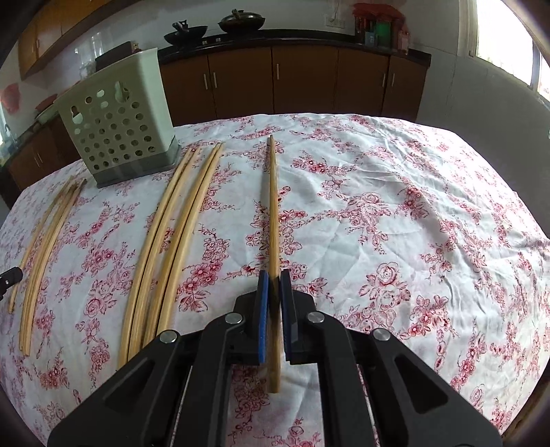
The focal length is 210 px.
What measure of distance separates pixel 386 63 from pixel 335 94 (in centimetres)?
46.4

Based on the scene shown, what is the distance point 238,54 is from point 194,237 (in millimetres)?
1266

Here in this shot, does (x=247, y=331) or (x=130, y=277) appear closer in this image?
(x=247, y=331)

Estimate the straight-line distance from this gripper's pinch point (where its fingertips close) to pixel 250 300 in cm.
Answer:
3.6

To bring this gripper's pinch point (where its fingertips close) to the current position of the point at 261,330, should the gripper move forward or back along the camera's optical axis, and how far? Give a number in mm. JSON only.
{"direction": "back", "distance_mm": 55}

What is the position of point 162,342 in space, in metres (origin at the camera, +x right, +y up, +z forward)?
(-0.041, -0.044, 0.061)

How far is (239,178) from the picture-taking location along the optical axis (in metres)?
0.204

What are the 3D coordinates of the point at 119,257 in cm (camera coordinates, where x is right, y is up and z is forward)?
(-13.1, -2.9, 14.3)

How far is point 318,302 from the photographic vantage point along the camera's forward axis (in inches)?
4.74

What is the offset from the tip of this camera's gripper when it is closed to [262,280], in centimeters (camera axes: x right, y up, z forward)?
(-0.7, 0.7, -2.1)

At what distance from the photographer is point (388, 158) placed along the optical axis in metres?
0.228

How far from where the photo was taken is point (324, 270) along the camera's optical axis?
135 mm

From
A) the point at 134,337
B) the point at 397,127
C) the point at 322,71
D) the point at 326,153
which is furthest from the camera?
the point at 322,71

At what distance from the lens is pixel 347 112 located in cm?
128.6

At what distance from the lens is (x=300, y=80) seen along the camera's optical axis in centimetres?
110.0

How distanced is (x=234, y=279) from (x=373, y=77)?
1.545m

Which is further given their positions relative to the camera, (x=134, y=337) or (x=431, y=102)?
(x=431, y=102)

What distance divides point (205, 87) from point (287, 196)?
127.0 cm

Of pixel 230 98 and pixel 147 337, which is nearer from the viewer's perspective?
pixel 147 337

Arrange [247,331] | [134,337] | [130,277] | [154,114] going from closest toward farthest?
[247,331] < [134,337] < [130,277] < [154,114]

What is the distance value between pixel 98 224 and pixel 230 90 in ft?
4.094

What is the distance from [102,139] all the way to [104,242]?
0.121 meters

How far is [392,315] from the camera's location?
0.358ft

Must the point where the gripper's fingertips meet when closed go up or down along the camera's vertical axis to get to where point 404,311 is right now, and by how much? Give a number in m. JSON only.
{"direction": "down", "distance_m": 0.020}

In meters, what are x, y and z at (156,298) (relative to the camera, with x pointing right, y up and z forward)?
(-0.078, -0.049, 0.118)

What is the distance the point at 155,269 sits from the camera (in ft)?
0.449

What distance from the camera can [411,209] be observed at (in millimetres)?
166
